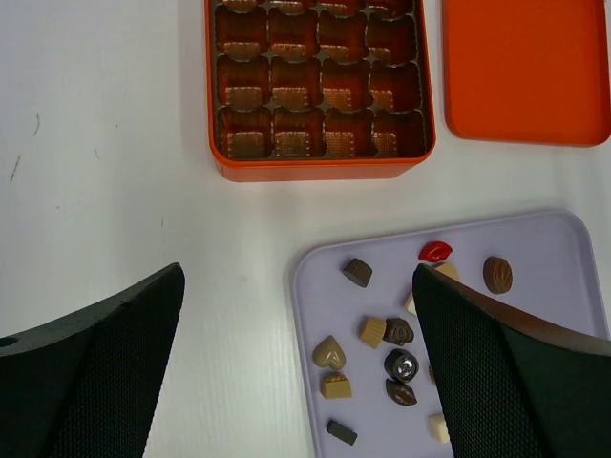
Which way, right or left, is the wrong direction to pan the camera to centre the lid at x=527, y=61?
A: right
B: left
B
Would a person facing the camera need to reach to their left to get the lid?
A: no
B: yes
B
